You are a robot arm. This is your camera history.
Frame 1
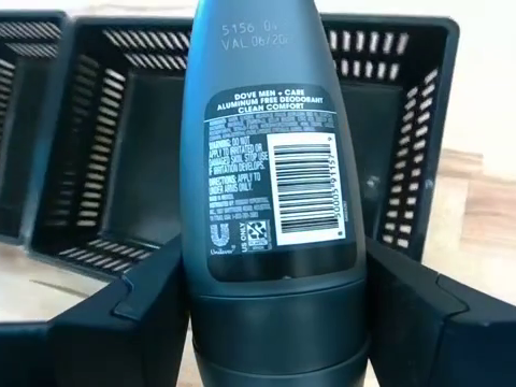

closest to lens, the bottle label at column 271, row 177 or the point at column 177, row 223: the bottle label at column 271, row 177
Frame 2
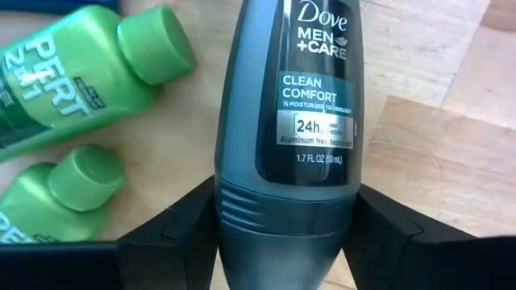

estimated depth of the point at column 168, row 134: 10.9 centimeters
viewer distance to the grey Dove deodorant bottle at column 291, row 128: 6.9 centimeters
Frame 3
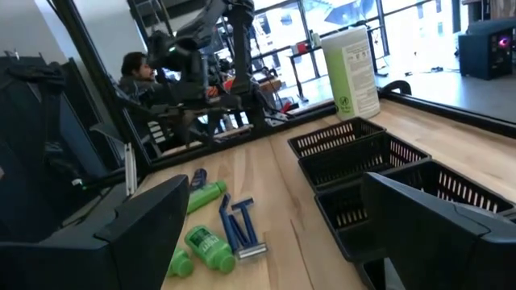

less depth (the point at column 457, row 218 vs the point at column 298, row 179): the point at column 457, row 218
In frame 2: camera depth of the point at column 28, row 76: 7.8 centimeters
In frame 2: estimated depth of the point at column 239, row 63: 7.3 centimeters
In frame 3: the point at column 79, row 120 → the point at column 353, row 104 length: 326.8 centimeters
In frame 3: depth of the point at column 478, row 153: 39.2 centimeters
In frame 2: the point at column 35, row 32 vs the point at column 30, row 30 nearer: the point at column 35, row 32
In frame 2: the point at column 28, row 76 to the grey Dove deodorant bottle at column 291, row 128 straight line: 8.0 centimeters
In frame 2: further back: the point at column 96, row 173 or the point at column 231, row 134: the point at column 96, row 173
